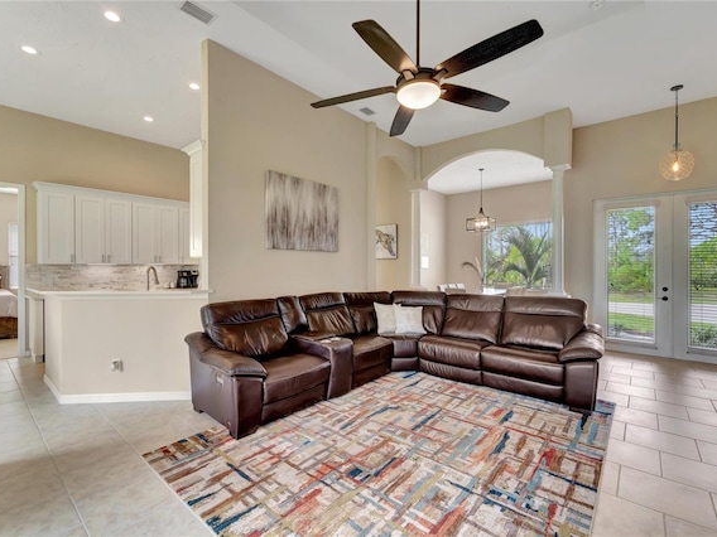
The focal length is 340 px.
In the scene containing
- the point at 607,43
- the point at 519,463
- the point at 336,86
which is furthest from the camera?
the point at 336,86

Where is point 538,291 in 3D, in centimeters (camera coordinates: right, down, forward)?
(310, 40, 591)

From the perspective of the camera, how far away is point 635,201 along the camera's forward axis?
205 inches

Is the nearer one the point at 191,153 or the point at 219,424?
the point at 219,424

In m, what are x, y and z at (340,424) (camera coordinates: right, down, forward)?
(-0.16, 1.31, 2.83)

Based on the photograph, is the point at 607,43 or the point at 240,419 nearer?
the point at 240,419

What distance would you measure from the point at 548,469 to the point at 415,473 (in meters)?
0.89

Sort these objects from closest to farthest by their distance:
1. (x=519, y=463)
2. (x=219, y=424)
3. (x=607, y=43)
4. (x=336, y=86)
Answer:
(x=519, y=463)
(x=219, y=424)
(x=607, y=43)
(x=336, y=86)

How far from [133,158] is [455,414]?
633 centimetres

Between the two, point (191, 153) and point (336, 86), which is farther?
point (336, 86)

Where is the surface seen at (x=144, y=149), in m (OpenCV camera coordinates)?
(-3.79, -2.10, 5.86)

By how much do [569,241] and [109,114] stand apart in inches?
294

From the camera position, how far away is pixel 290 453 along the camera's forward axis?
2.39 metres

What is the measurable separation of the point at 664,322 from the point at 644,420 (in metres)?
2.87

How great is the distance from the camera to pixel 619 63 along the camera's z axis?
151 inches

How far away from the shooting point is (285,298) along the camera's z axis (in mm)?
3931

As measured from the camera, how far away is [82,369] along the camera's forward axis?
10.5 feet

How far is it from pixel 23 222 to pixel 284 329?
166 inches

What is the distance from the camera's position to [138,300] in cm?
329

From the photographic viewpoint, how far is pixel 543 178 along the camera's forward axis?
8204mm

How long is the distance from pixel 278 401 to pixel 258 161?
103 inches

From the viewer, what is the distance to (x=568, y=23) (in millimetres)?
3257

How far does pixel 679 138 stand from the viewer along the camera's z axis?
486 cm
